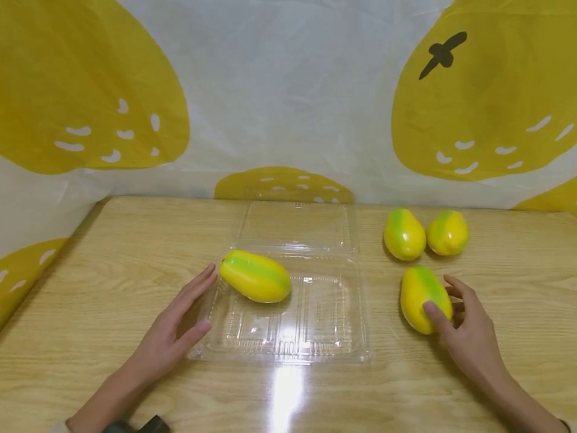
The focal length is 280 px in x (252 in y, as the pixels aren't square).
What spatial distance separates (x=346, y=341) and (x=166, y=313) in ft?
0.822

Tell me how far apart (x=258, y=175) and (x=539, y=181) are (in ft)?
1.711

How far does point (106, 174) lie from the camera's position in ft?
1.834

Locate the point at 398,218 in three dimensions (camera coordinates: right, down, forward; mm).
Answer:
(198, 4, 488)

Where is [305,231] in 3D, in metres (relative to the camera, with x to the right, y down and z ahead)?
(0.033, 0.031, 0.537)

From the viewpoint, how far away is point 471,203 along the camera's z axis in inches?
21.44

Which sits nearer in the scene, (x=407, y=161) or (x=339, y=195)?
(x=407, y=161)

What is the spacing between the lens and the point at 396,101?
37.3 cm

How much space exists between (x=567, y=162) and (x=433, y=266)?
29.7cm

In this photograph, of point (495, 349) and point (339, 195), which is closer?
point (495, 349)

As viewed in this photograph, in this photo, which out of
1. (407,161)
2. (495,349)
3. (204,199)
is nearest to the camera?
(495,349)

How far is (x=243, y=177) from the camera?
22.28 inches

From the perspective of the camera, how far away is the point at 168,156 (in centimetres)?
51.3

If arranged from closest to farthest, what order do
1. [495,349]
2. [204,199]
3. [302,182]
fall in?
1. [495,349]
2. [302,182]
3. [204,199]

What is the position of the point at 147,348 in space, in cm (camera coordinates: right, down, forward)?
(-16.9, 17.7, 36.0)

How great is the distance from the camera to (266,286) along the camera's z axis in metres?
0.408

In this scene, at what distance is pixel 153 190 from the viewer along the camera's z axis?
0.602 metres

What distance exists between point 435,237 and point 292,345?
29.5 cm

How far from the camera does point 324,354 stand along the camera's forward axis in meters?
0.397

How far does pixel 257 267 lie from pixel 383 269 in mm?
220

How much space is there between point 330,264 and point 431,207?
27.5 centimetres

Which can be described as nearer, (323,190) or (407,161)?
(407,161)

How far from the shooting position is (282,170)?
1.696 ft
